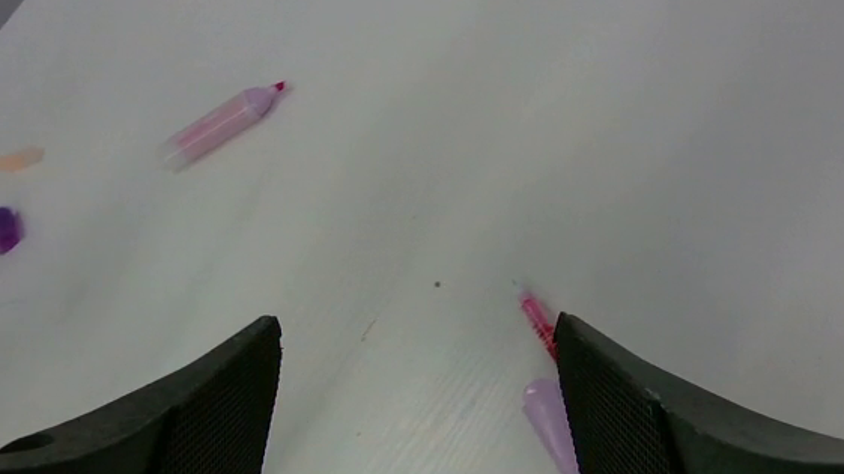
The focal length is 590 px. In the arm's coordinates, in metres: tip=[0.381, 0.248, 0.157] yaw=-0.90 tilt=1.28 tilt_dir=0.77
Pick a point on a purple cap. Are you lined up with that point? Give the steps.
Purple cap: at (0, 224)
Where the gripper would land if it went straight down: (521, 408)
Error right in the image: about -0.388 m
Error up in the image: about 0.156 m
Image right, in the arm's axes = (cos(yaw), sin(yaw)) = (cos(-0.90), sin(-0.90)) = (0.622, -0.783)
Image up, in the arm's axes = (-sin(yaw), cos(yaw)) = (0.783, 0.622)
Move = error right * image right + error up * image up = -0.388 * (0.622, -0.783) + 0.156 * (0.783, 0.622) = (-0.119, 0.401) m
Target = tip + move = (0.381, 0.248) + (-0.119, 0.401) = (0.262, 0.649) m
Length of the move = sqrt((-0.119)^2 + 0.401^2) = 0.418 m
Lined up (within 0.02 m)? 0.418 >= 0.02, so no
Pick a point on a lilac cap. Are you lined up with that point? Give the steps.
Lilac cap: at (545, 410)
Where the gripper would land if it went straight down: (521, 408)
Error right in the image: about 0.013 m
Error up in the image: about -0.004 m
Image right, in the arm's axes = (cos(yaw), sin(yaw)) = (cos(-0.90), sin(-0.90)) = (0.622, -0.783)
Image up, in the arm's axes = (-sin(yaw), cos(yaw)) = (0.783, 0.622)
Move = error right * image right + error up * image up = 0.013 * (0.622, -0.783) + (-0.004) * (0.783, 0.622) = (0.005, -0.013) m
Target = tip + move = (0.381, 0.248) + (0.005, -0.013) = (0.386, 0.235) m
Length of the move = sqrt(0.005^2 + (-0.013)^2) = 0.014 m
Lined up (within 0.02 m)? 0.014 < 0.02, so yes
